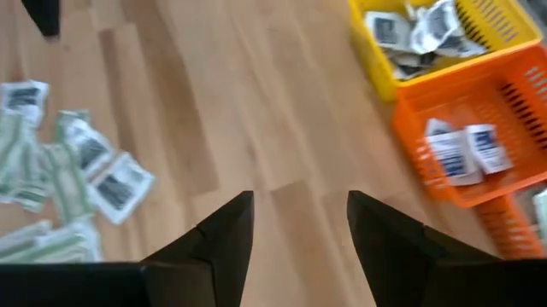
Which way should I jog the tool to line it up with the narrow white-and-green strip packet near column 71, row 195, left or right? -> From what I can see, left.
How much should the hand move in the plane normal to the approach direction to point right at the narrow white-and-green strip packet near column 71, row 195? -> You'd move 0.212 metres to the left and 0.077 metres down.
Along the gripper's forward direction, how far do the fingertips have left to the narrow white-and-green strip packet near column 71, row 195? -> Still 0.140 metres.
